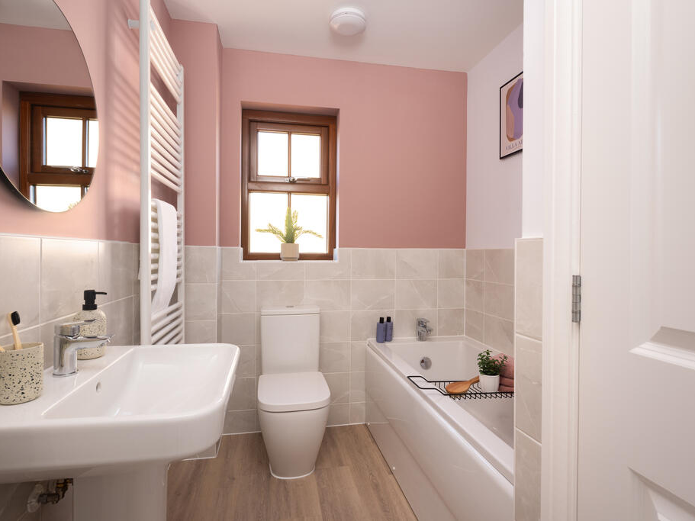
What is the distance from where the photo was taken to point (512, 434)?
171 cm

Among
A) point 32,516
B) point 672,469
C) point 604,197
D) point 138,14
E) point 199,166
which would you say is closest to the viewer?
point 672,469

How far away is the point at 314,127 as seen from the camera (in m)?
2.75

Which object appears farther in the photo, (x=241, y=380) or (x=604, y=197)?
(x=241, y=380)

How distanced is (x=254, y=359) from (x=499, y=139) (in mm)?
2146

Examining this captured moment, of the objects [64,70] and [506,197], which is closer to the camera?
[64,70]

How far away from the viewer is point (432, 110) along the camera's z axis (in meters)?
2.71

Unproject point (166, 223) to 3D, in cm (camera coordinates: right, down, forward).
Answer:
(-80, -16, 163)

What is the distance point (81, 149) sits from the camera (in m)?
1.16

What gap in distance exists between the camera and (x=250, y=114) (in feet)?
8.60

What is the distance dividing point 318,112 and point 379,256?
1.14 m

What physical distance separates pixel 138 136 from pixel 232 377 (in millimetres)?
1273

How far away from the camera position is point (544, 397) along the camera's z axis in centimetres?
83

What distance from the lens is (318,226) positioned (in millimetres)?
2794

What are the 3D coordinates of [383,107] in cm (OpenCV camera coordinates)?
(25, -108, 263)

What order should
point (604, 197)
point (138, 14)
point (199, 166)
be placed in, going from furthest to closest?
1. point (199, 166)
2. point (138, 14)
3. point (604, 197)

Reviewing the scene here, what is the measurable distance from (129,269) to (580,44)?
1.70 m

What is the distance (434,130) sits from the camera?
2.71 m

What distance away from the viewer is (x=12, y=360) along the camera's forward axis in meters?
0.77

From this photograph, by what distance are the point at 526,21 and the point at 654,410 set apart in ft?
2.95

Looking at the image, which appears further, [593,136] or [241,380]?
[241,380]

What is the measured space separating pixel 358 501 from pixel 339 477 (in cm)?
22

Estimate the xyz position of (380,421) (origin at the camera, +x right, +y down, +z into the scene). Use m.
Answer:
(0.20, 0.99, 2.28)
